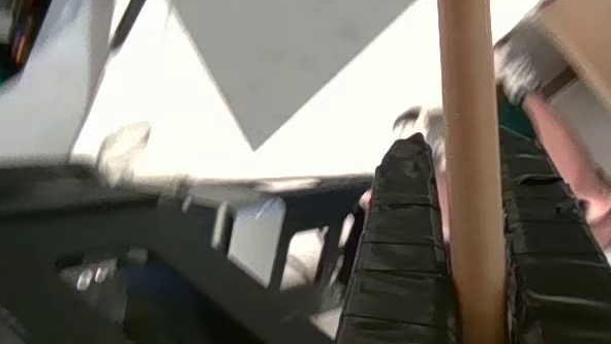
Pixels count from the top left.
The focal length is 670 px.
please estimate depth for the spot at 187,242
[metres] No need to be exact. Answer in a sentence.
The z-distance from the camera to the spot at 187,242 is 0.49 meters.
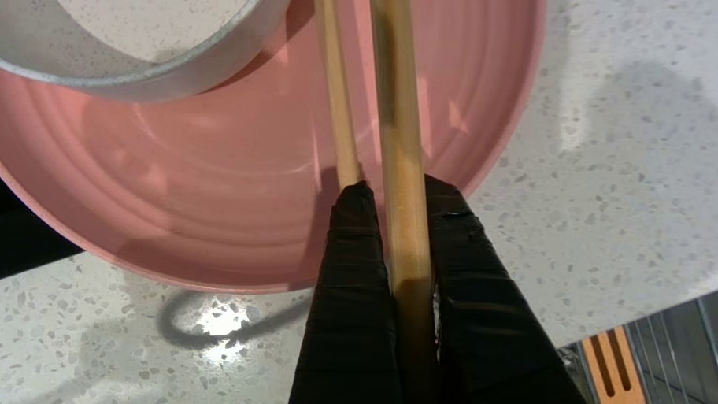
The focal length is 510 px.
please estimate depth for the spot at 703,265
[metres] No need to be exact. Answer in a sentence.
The z-distance from the camera to the spot at 703,265 is 0.19 meters.
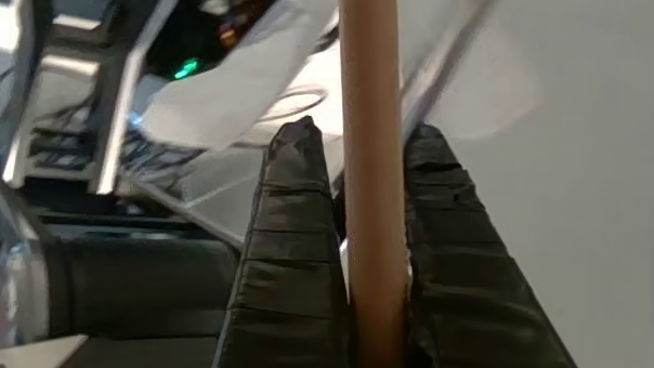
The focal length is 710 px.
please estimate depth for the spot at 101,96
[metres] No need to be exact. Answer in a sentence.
The z-distance from the camera to the spot at 101,96 is 0.75 meters.
